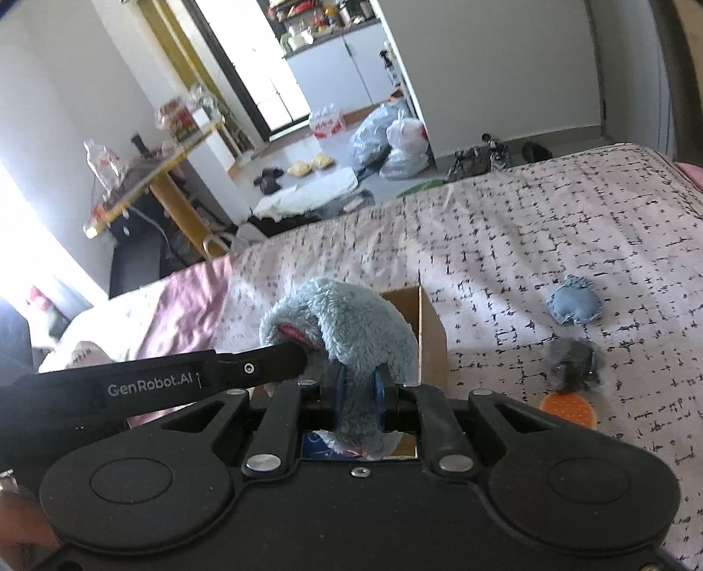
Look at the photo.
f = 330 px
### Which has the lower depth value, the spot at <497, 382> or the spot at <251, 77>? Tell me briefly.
I'd say the spot at <497, 382>.

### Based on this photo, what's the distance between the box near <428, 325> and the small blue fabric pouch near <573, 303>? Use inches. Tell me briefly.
7.1 inches or so.

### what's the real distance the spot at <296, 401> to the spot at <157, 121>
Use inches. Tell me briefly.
About 45.9 inches, straight-line.

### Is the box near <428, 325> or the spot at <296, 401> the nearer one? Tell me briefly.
The spot at <296, 401> is closer.

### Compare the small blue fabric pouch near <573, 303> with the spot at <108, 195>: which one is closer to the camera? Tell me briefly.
That would be the small blue fabric pouch near <573, 303>.

